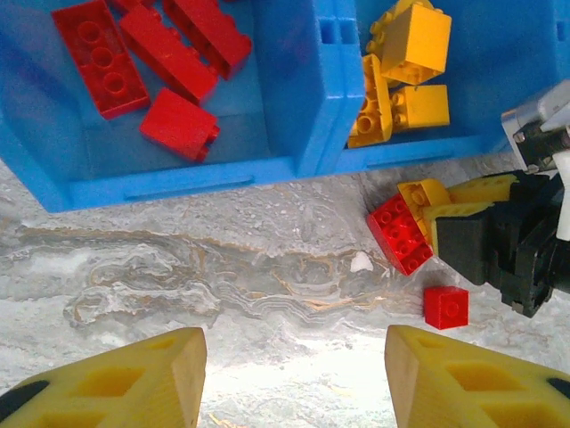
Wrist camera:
Input: From the point of view of a person staring straight into this camera, is the red rectangular plastic brick seen at column 85, row 26 toward their left or right?
Output: right
Input: If the gripper's lateral error is its position minus the red rectangular plastic brick seen at column 85, row 26's, with leftward positive in the camera view, is that error negative or positive?
Output: negative
